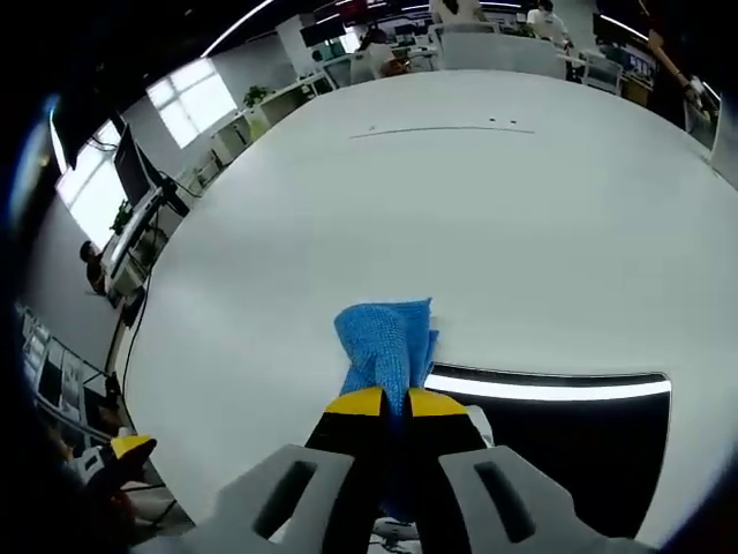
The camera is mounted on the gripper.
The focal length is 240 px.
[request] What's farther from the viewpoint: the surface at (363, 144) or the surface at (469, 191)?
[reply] The surface at (363, 144).
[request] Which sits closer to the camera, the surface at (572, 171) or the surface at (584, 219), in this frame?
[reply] The surface at (584, 219).
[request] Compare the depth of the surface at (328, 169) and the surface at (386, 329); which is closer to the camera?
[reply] The surface at (386, 329).
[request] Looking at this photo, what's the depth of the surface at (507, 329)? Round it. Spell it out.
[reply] Fourteen centimetres.
